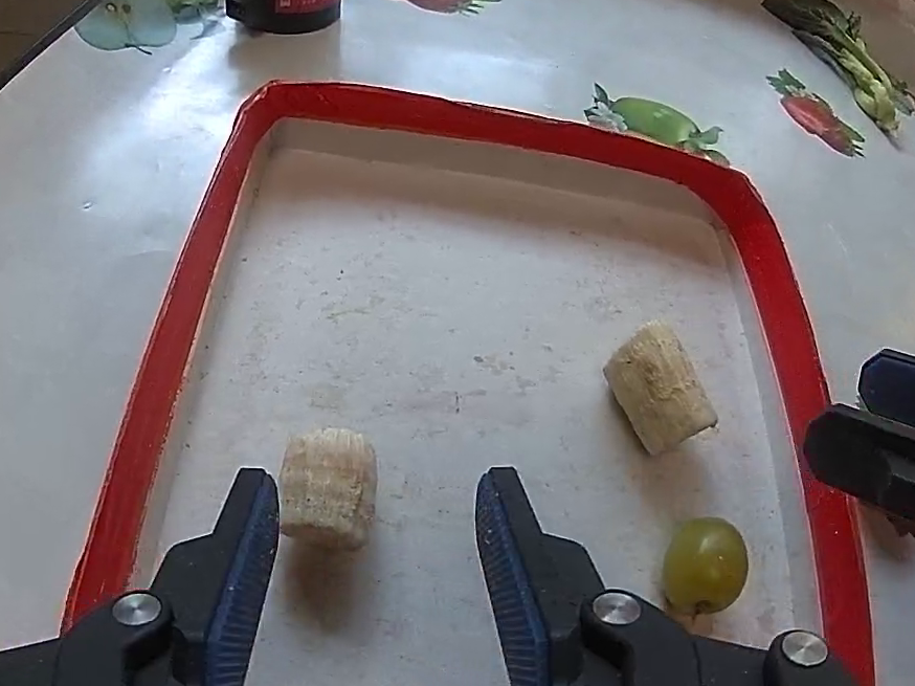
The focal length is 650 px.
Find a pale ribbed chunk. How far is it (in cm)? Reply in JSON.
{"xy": [328, 487], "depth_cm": 14.9}
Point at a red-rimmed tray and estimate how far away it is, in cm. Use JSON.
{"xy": [188, 303], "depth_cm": 17.8}
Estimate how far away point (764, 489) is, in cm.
18.4
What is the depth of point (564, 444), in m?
0.187
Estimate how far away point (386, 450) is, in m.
0.181
